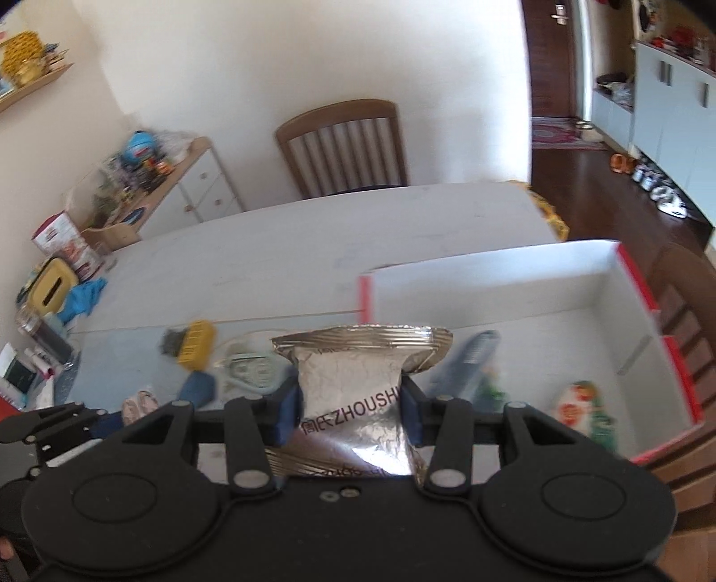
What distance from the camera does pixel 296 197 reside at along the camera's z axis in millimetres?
1420

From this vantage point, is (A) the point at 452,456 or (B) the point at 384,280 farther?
(B) the point at 384,280

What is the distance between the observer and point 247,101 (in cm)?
107.2

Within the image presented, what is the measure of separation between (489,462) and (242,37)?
1366 mm

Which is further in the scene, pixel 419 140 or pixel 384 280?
pixel 419 140

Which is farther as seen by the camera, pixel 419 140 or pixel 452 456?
pixel 419 140

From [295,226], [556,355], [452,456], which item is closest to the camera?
[452,456]

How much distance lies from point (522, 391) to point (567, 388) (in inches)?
2.07

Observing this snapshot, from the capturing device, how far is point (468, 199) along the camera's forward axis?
0.541m

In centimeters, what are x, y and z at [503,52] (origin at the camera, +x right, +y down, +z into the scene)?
(53.6, -90.3, 83.6)

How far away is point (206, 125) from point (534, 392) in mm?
1435

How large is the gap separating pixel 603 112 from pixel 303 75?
243.3 centimetres

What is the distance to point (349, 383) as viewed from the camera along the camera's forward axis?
13.2cm

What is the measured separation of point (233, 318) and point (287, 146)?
0.864m

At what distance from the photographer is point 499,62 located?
2.860 feet

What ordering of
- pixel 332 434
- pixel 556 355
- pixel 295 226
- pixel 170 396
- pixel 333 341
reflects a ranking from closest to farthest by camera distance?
pixel 332 434
pixel 333 341
pixel 556 355
pixel 170 396
pixel 295 226

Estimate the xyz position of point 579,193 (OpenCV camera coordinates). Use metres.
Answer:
(1.386, -0.692, 1.606)

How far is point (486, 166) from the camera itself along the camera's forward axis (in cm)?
121.7

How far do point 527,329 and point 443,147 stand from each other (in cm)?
107.1

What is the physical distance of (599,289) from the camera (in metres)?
0.318

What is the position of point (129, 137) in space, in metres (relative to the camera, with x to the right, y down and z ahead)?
(-0.993, -0.751, 1.094)

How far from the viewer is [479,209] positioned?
0.518 m

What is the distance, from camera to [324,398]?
12.9 centimetres
